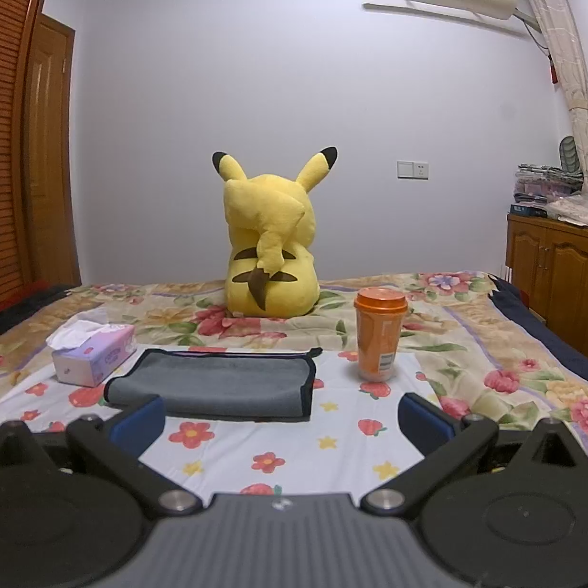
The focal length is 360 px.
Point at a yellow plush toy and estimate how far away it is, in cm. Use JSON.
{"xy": [270, 212], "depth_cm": 78.6}
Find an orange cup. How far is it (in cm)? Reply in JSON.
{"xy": [381, 309], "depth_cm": 49.3}
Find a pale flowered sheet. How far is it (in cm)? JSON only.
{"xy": [479, 363], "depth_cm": 60.2}
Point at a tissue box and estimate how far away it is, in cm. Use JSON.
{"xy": [86, 365], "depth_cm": 50.4}
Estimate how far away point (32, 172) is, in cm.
143.0
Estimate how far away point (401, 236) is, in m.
1.794
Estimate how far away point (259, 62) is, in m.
1.541
